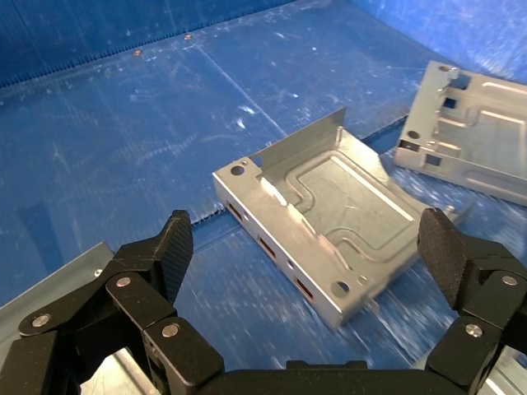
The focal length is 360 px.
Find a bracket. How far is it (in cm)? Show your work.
Position in the image: (318, 203)
Edge pixels: (273, 145), (390, 280)
Size in pixels = √((390 - 273)² + (280 - 145)²) = 179 px
Actual size ≈ 11.7 cm
Distance from the camera = focal length × actual size / size in pixels = 360 × 11.7 / 179 = 23.5 cm
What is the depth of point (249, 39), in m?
0.383
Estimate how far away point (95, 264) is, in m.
0.201
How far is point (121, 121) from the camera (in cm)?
29.3
